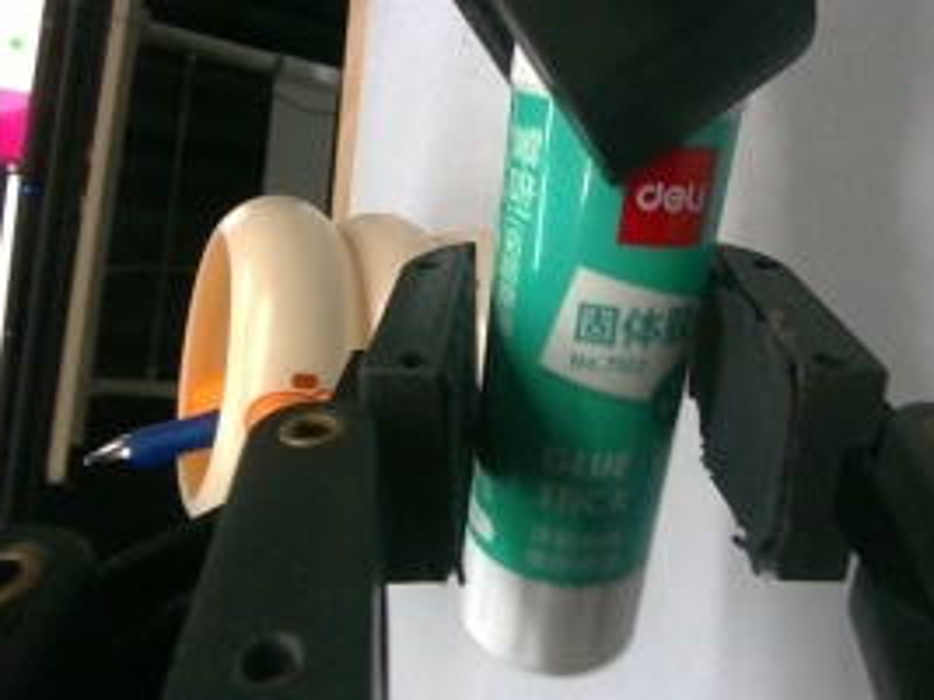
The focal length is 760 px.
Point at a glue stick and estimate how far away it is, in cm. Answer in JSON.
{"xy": [603, 243], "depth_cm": 7.0}
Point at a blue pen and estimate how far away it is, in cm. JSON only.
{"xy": [159, 442], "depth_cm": 23.5}
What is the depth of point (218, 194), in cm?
172.6
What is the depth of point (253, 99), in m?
1.77
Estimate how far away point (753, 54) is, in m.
0.07
